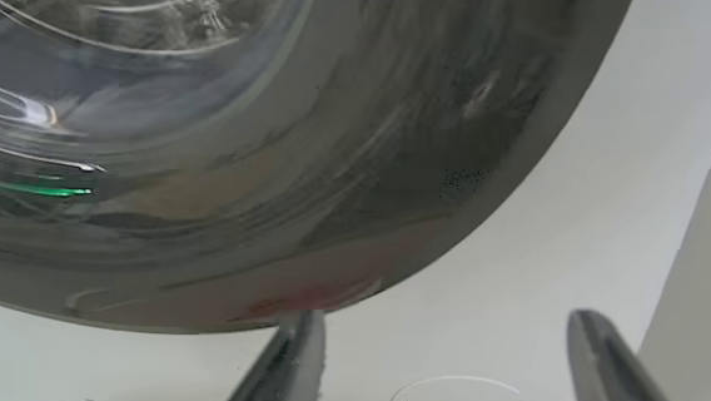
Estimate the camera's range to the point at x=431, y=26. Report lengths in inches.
9.0
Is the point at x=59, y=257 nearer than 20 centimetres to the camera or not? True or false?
False.
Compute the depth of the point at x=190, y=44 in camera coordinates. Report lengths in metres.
0.323
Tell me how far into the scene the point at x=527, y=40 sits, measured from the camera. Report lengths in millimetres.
211
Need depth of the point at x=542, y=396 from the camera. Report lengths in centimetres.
42.6
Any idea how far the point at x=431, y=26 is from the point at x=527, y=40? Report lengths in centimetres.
3.6
